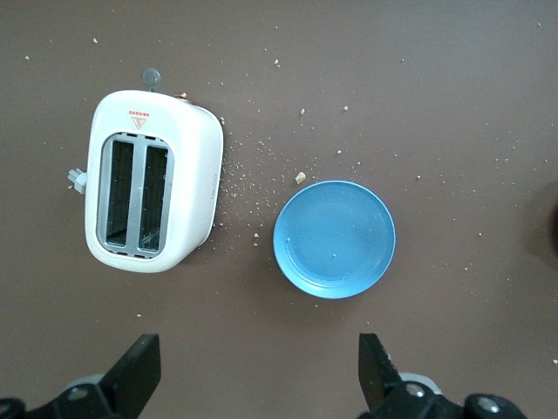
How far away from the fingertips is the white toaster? 12.5 inches.
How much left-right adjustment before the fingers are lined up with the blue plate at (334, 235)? 3.8 inches to the right.
